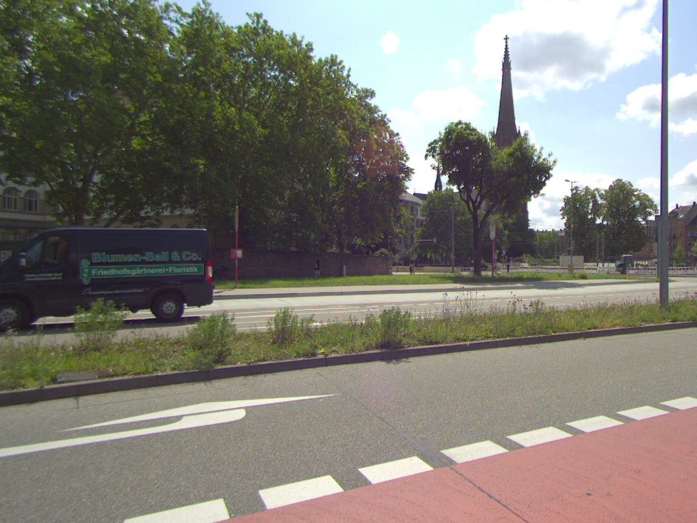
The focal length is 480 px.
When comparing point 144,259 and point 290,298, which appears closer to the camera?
point 144,259

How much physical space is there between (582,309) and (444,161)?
2439cm

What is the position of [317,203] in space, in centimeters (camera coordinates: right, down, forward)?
(-274, -524, 4531)

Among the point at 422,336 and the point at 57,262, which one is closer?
the point at 422,336

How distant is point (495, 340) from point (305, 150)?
2704 cm

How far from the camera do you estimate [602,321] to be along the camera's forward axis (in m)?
9.33

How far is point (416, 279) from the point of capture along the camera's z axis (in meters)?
25.9

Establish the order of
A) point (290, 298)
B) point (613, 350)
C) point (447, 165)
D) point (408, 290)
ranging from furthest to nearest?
point (447, 165) → point (408, 290) → point (290, 298) → point (613, 350)

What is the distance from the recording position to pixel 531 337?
800cm

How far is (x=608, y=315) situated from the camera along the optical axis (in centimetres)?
941

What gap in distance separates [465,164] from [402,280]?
11560mm

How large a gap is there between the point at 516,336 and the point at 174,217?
49.7 m

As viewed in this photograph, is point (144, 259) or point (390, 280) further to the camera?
point (390, 280)

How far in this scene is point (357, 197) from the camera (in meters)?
43.1

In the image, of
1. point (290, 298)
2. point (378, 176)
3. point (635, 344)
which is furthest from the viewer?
point (378, 176)

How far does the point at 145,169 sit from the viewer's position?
28.2 metres

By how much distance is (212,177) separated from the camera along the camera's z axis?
97.4ft

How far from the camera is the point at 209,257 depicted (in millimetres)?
12219

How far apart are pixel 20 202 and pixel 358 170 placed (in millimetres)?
42308

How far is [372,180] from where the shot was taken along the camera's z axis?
143ft

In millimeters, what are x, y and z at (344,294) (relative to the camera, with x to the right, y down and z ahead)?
(-113, 1293, 19738)

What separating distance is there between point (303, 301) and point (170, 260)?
599 centimetres

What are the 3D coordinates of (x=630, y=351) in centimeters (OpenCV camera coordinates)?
(437, 134, 697)
